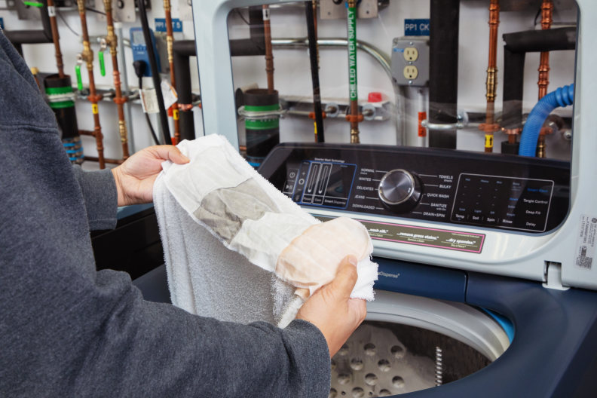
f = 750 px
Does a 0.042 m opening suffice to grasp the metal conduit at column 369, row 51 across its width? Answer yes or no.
Yes.
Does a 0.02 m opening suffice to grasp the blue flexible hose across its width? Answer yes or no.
No.
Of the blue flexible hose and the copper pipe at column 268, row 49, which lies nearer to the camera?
Of the blue flexible hose and the copper pipe at column 268, row 49, the one in front from the camera's view is the blue flexible hose.
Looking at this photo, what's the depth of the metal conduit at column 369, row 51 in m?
From where the picture was taken, the metal conduit at column 369, row 51 is about 1.8 m away.
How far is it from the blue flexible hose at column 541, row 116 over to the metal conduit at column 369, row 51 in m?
The vector from the blue flexible hose at column 541, row 116 to the metal conduit at column 369, row 51 has a length of 0.5 m.
